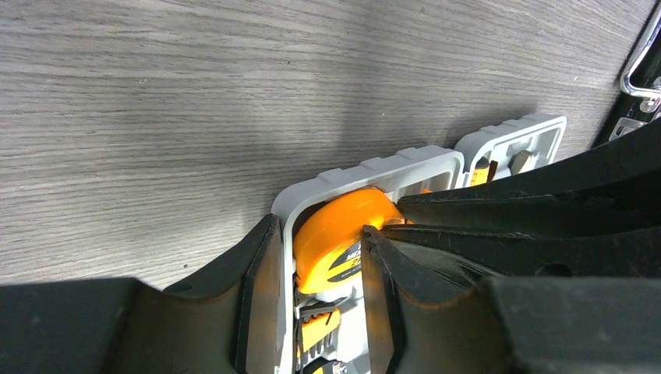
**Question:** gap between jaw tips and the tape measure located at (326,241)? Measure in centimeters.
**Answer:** Roughly 0.6 centimeters

